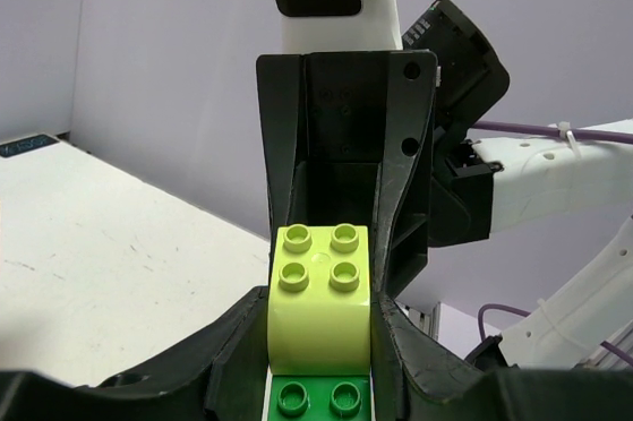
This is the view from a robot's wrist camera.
Input: Okay, and how long is the yellow-green lego at column 318, row 304?
Output: 2.0 inches
Input: For this image, determine the depth of the green brick at column 314, row 415.
Output: 5.1 inches
Input: Give your best guess for how wide the yellow-green lego at column 318, row 304 is.
Output: 1.2 inches
